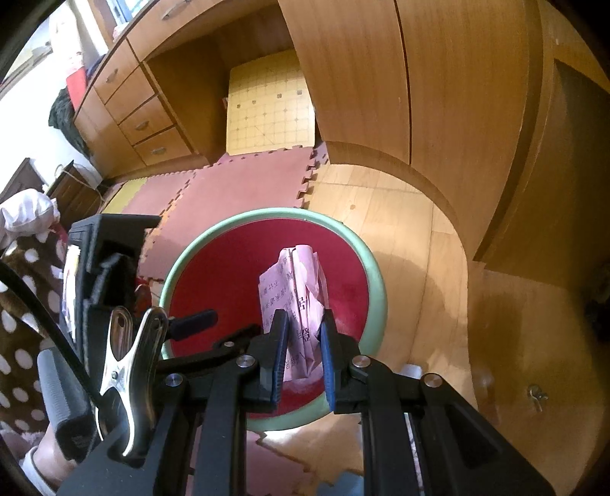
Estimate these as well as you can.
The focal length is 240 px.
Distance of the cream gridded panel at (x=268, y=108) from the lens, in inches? 30.6
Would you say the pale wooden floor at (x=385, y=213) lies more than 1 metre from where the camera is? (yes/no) no
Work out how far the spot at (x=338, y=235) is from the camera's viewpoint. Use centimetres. 23.0
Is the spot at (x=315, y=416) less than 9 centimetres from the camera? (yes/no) no
